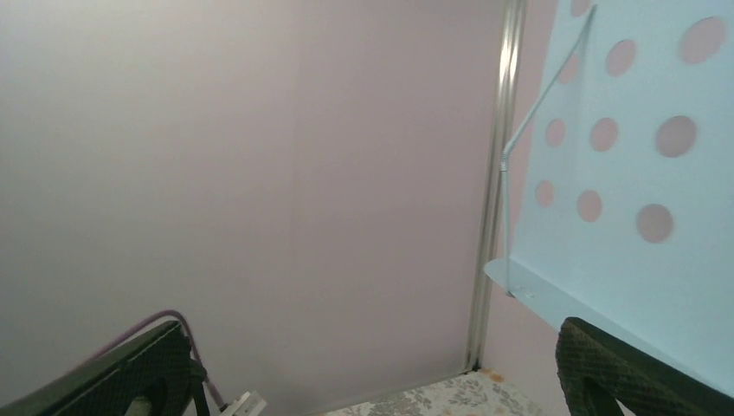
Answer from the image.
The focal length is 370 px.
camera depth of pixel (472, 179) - 31.6 inches
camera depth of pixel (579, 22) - 9.4 inches
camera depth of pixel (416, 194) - 29.6 inches
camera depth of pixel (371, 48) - 25.6 inches
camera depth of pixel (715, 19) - 6.3 inches
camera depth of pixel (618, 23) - 8.2 inches
